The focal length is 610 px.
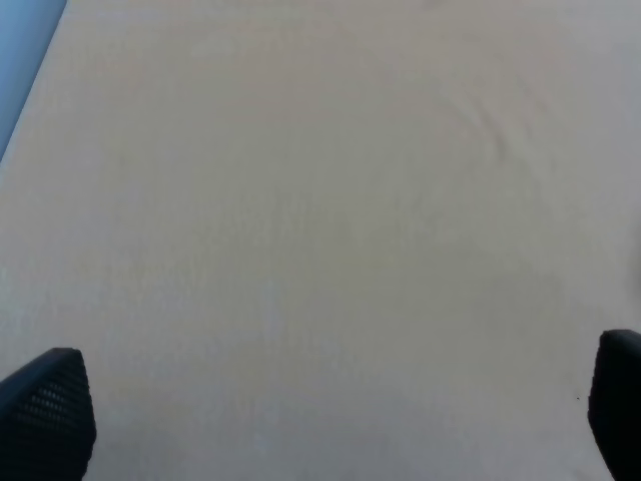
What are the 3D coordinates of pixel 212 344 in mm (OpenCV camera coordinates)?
(-69, 64, 382)

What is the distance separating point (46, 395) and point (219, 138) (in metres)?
0.388

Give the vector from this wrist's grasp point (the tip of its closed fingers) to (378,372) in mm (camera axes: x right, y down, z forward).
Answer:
(29, 51, 250)

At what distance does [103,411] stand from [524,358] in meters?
0.252

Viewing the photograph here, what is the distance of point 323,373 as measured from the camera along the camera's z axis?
370 mm

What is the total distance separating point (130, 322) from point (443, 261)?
20.8 cm

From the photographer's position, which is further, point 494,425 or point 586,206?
point 586,206

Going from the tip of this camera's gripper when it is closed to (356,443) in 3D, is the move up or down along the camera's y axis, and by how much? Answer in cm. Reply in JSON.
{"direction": "down", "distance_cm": 8.7}

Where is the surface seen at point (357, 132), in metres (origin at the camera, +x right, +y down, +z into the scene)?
(0.026, -0.085, 0.473)

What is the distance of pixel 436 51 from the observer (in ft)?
1.705

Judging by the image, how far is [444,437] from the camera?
34.9cm

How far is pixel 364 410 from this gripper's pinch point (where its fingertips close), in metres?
0.249

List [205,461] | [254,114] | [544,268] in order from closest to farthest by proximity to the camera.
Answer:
[205,461], [544,268], [254,114]

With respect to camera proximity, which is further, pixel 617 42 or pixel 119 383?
pixel 617 42

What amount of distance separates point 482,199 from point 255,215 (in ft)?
0.530

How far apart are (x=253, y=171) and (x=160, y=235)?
0.083m

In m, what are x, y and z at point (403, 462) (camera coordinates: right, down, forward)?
(0.044, 0.123, 0.342)

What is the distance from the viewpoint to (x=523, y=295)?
0.396 meters

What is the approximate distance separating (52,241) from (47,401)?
35.4 cm

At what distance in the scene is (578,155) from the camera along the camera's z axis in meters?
0.456

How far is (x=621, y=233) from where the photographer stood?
1.374 feet

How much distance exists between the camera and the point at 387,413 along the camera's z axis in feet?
1.171

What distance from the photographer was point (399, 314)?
0.390m

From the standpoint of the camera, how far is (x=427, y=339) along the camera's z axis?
1.250 feet

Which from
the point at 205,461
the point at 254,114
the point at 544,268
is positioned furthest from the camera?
the point at 254,114

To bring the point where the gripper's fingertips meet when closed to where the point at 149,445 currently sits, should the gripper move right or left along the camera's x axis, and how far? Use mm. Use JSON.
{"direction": "left", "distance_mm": 102}

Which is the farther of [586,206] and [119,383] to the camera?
[586,206]
